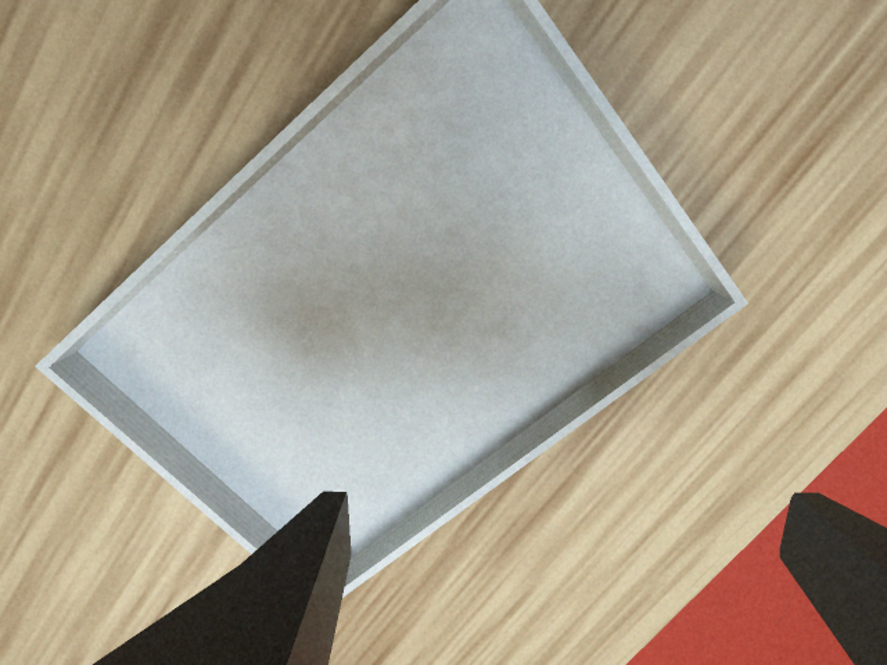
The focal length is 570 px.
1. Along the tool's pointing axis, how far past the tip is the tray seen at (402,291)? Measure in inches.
Around 3.1 in forward.
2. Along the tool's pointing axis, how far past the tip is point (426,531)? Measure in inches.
Around 2.5 in forward.
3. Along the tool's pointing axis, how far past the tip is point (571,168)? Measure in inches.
Around 3.2 in forward.
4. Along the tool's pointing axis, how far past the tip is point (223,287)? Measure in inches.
Around 3.1 in forward.
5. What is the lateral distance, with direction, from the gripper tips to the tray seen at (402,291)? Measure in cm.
My estimate is 4.1 cm left.
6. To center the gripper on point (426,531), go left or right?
Left!
